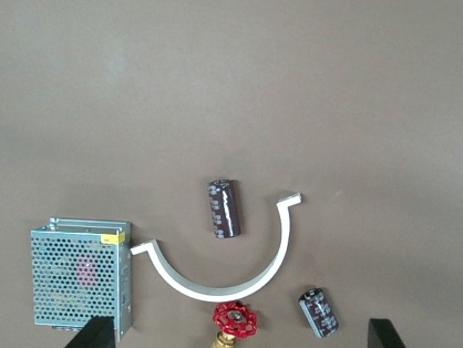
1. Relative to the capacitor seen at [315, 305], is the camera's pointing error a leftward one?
yes
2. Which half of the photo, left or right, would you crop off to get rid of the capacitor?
right
